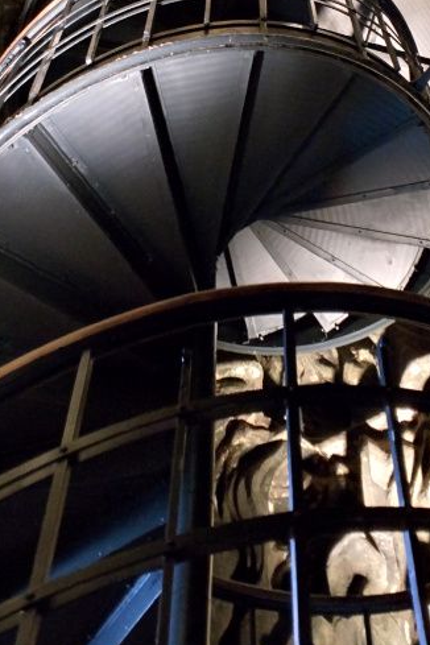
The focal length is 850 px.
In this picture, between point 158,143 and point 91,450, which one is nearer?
point 91,450

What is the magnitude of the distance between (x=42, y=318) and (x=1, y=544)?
1.53 metres

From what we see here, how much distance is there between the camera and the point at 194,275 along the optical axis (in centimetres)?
574

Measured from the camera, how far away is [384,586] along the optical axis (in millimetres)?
7824

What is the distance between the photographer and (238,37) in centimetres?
493

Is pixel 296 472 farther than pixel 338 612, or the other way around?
pixel 338 612

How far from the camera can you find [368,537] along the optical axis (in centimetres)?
796

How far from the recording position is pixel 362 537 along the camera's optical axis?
26.2 feet

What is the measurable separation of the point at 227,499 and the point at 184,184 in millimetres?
3927

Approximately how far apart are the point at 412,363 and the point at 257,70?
13.3ft

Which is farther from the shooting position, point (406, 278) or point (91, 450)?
point (406, 278)

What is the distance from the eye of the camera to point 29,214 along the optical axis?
214 inches

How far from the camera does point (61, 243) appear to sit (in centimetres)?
557

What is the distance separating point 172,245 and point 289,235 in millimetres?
1446

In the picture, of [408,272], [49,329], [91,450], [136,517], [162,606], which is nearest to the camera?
[162,606]

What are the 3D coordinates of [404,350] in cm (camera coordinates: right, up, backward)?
(185, -26, -843)

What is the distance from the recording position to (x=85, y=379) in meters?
3.82

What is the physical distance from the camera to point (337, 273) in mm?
7114

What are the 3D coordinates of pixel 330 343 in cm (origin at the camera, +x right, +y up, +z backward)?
(91, -16, -677)

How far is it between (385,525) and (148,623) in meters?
2.47

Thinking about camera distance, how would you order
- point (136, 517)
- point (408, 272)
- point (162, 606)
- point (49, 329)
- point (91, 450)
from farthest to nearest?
point (408, 272) → point (49, 329) → point (136, 517) → point (91, 450) → point (162, 606)

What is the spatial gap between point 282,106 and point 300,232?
1573mm

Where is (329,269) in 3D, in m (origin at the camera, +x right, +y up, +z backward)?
(0.95, 0.45, -7.10)
